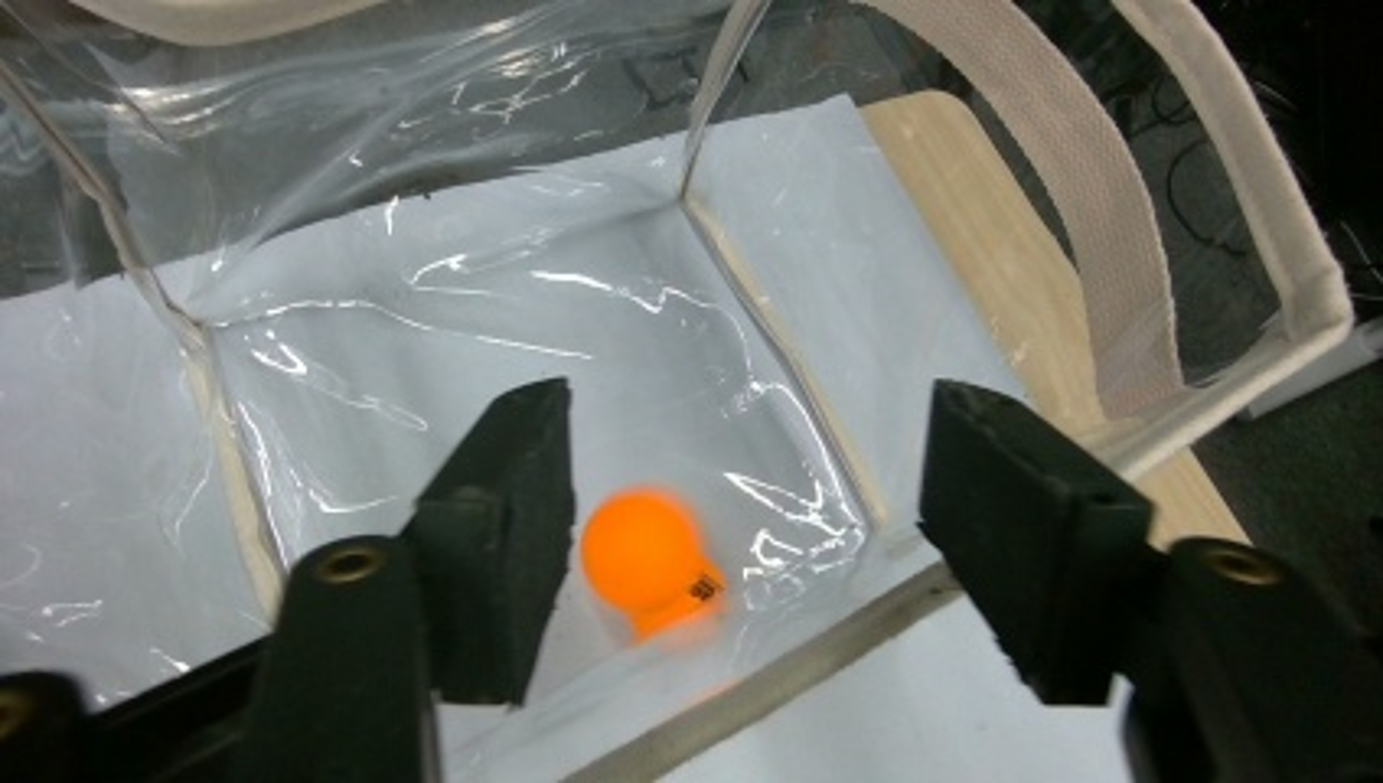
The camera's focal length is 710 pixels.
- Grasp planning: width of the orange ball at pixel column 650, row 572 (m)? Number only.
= 0.049
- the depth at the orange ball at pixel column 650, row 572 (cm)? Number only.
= 28.9
